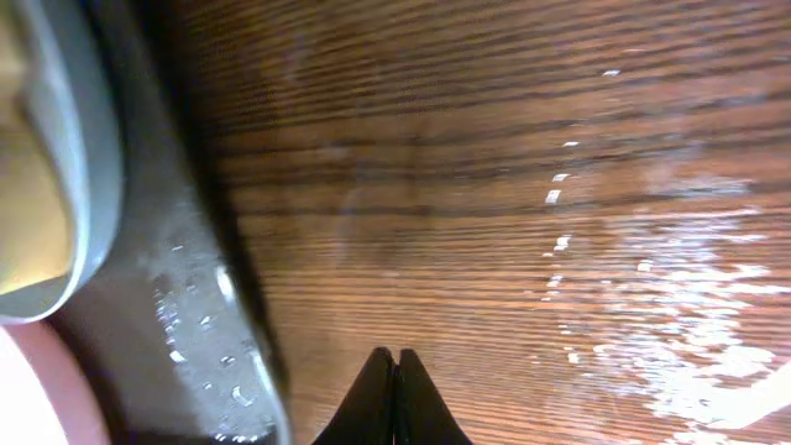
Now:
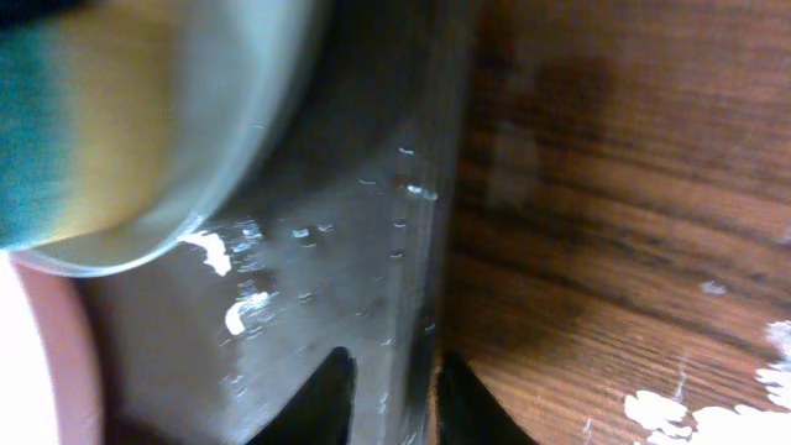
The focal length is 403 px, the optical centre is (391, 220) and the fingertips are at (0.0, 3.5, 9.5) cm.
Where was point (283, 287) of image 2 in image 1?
[175, 282]
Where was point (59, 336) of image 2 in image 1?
[55, 374]
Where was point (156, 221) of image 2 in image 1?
[71, 258]
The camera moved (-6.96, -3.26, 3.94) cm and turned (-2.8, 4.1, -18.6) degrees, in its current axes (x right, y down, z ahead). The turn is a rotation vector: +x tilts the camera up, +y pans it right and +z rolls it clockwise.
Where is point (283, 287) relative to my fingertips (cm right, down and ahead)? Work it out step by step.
Match in image 1: (175, 282)
Lens distortion: small
Corrected for the turn = (175, 282) rotated by (2.8, -4.1, 18.6) degrees = (131, 185)
Shift in x = 131 - 283 = -152 px
Pixels from centre = 131 - 391 = -260 px
Depth = (focal length * move right - pixels from centre * move ahead) / shift = (403 * (-6.96) - (-260) * 3.94) / (-152) = (-2804.88 - (-1024.4)) / (-152) = -1780.48 / (-152) = 11.7 cm
Right of the camera = (x - centre x) * depth / focal length = (283 - 391) * 11.7 / 403 = -3.1 cm
Down from the camera = (y - centre y) * depth / focal length = (287 - 220) * 11.7 / 403 = 1.9 cm
From the fingertips = (right, down, depth) - fingertips = (-3.1, 1.9, 11.7) - (0.0, 3.5, 9.5) = (-3.1, -1.6, 2.2) cm
Between the fingers? no
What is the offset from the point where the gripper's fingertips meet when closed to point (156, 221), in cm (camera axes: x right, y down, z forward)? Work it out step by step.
Match in image 1: (71, 258)
Lens distortion: small
Corrected for the turn = (71, 258) rotated by (2.8, -4.1, 18.6) degrees = (29, 125)
Shift in x = 29 - 156 = -127 px
Pixels from centre = 29 - 391 = -362 px
Depth = (focal length * move right - pixels from centre * move ahead) / shift = (403 * (-6.96) - (-362) * 3.94) / (-127) = (-2804.88 - (-1426.28)) / (-127) = -1378.6 / (-127) = 10.9 cm
Right of the camera = (x - centre x) * depth / focal length = (156 - 391) * 10.9 / 403 = -6.4 cm
Down from the camera = (y - centre y) * depth / focal length = (221 - 220) * 10.9 / 403 = 0.0 cm
From the fingertips = (right, down, depth) - fingertips = (-6.4, 0.0, 10.9) - (0.0, 3.5, 9.5) = (-6.4, -3.5, 1.4) cm
Between the fingers? no
